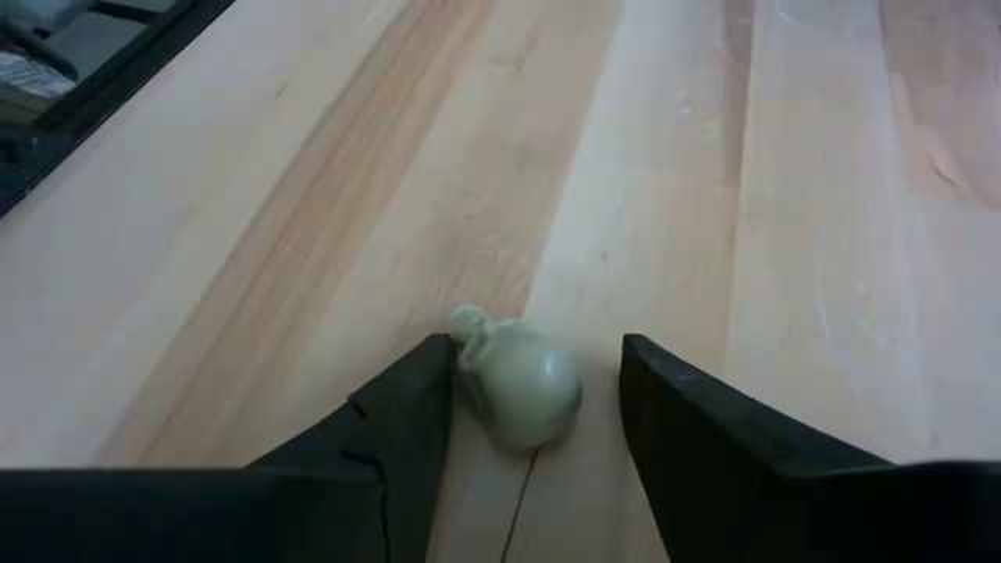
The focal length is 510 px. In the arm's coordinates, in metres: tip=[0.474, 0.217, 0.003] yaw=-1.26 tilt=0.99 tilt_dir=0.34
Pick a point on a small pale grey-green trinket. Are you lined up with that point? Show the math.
Small pale grey-green trinket: pixel (521, 383)
Where the gripper would land, going straight down: (546, 365)
Error right in the picture ≈ -0.005 m
Error up in the picture ≈ -0.010 m
Picture right, in the arm's axes = (cos(yaw), sin(yaw)) = (cos(-1.26), sin(-1.26)) = (0.306, -0.952)
Picture up, in the arm's axes = (-sin(yaw), cos(yaw)) = (0.952, 0.306)
Move = error right · picture right + error up · picture up = -0.005 · (0.306, -0.952) + (-0.010) · (0.952, 0.306) = (-0.011, 0.002) m
Goal = tip + move = (0.474, 0.217) + (-0.011, 0.002) = (0.463, 0.219) m
Length of the move = √((-0.011)² + 0.002²) = 0.011 m
Lined up (within 0.02 m)? 0.011 < 0.02, so yes
